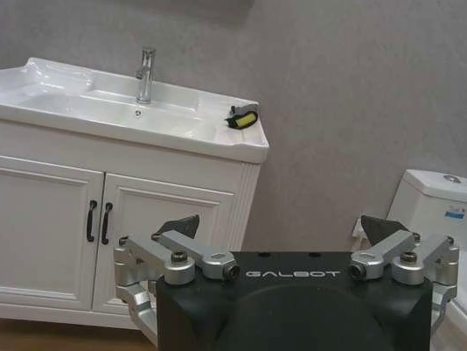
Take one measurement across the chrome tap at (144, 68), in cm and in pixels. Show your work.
Real span ≈ 19.2 cm
Endpoints: (141, 103), (147, 48)
Apparent span = √((147 - 141)² + (103 - 48)²) = 55 px
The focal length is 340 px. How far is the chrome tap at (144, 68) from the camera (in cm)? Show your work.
Depth = focal length · real span / apparent span = 340 · 19.2 / 55 = 118.7 cm
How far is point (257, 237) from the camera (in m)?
1.490
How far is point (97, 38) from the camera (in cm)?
118.1
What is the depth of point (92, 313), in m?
0.977
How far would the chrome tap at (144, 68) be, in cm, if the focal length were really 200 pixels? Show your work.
Depth = focal length · real span / apparent span = 200 · 19.2 / 55 = 69.8 cm
